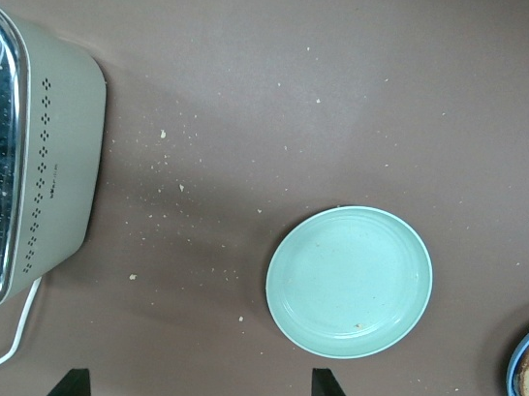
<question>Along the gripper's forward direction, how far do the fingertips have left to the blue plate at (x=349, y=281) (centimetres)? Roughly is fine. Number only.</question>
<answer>30</answer>
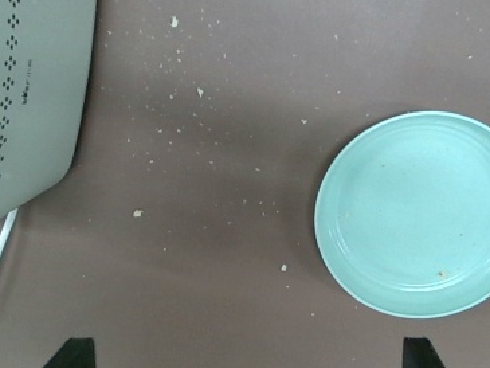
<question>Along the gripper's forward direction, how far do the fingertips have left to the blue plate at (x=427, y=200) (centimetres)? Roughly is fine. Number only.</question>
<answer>32</answer>
